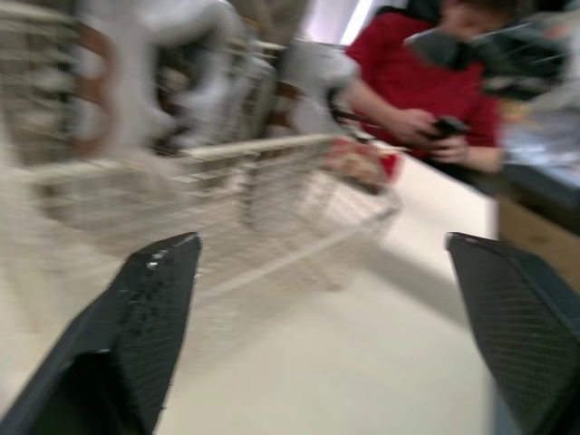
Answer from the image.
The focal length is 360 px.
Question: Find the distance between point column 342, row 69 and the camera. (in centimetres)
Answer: Its depth is about 25.7 cm.

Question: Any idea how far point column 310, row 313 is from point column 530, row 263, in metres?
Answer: 0.254 m

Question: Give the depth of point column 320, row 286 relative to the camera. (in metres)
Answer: Roughly 0.344 m from the viewpoint.

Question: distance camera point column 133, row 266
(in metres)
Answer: Depth: 0.072 m.

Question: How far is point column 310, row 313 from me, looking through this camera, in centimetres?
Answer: Its depth is about 31.4 cm.

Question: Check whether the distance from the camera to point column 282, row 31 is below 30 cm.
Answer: Yes.

